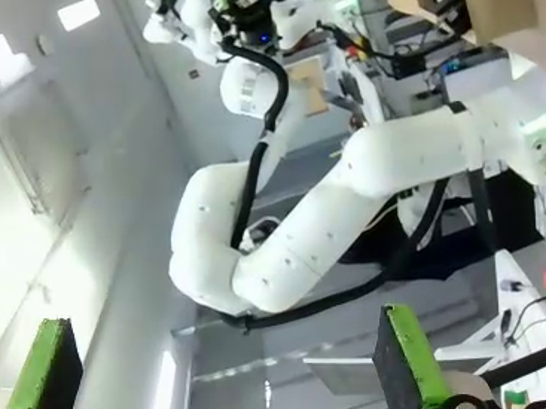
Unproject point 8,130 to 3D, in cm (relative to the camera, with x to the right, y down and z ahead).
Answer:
(-142.5, -40.4, 267.2)

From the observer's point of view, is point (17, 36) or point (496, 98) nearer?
point (496, 98)

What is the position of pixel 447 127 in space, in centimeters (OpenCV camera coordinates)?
(27.9, -12.0, 83.0)

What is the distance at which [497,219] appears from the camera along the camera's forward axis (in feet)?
7.593

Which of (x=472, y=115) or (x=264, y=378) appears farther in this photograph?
(x=264, y=378)

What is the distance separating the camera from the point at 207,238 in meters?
0.925

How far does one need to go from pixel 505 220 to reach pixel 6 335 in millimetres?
2334

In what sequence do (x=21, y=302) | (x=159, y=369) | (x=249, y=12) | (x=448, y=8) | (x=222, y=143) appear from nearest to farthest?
(x=448, y=8), (x=249, y=12), (x=21, y=302), (x=159, y=369), (x=222, y=143)

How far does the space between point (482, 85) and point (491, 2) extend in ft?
7.144

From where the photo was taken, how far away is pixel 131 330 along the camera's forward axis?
11.403 ft

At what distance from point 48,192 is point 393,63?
201.3cm

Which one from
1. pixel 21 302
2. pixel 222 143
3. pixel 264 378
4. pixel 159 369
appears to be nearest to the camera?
pixel 21 302

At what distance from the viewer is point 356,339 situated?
165.00 inches

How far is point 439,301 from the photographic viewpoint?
4.270 m

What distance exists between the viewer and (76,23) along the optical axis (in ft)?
13.549

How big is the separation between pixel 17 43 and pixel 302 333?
3129 mm

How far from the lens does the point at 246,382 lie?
4.167m

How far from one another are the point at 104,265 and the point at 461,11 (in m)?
3.180

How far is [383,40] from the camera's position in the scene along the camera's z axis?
2313 mm

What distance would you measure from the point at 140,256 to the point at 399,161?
348.2cm

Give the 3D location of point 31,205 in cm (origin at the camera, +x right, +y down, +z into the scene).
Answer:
(-131.4, 1.3, 276.7)

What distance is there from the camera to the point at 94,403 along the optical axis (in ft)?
9.097

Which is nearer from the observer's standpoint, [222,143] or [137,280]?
[137,280]
